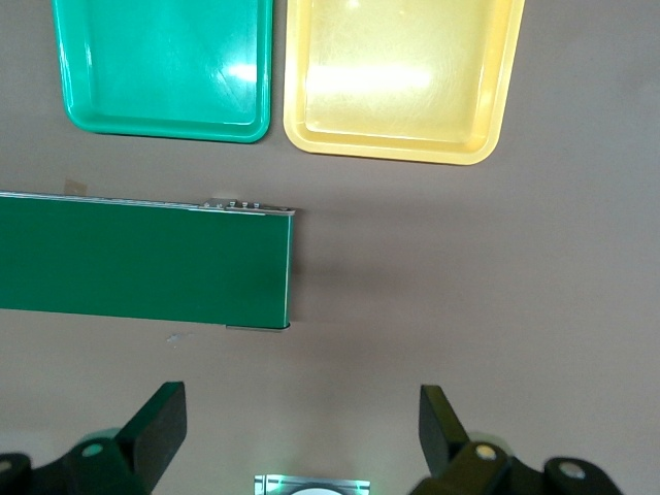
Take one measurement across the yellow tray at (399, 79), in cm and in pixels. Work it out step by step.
Real size ≈ 26.4 cm
Opposite edges: (286, 75), (509, 83)
Size in pixels = sqrt((509 - 286)^2 + (83 - 75)^2) = 223 px
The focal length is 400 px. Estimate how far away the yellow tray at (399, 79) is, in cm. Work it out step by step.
Distance from the camera = focal length * real size / size in pixels = 400 * 26.4 / 223 = 47.4 cm
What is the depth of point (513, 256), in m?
0.559
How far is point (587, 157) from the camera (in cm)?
51.9
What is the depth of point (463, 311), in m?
0.586
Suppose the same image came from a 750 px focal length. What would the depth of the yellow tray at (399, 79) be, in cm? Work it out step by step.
Distance from the camera = focal length * real size / size in pixels = 750 * 26.4 / 223 = 88.8 cm
